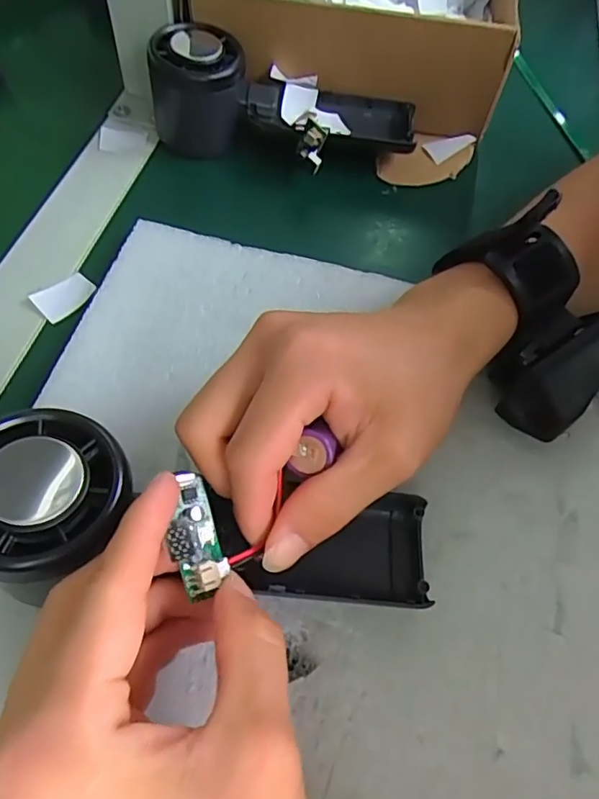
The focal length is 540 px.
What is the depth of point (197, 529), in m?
0.173
